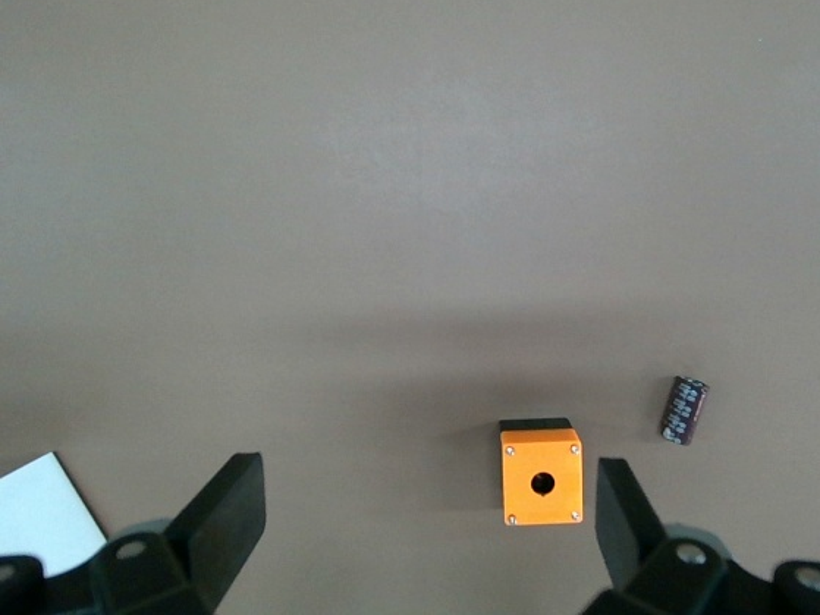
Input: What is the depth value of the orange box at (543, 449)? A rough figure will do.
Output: 52cm.
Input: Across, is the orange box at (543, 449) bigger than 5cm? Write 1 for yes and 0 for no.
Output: 1
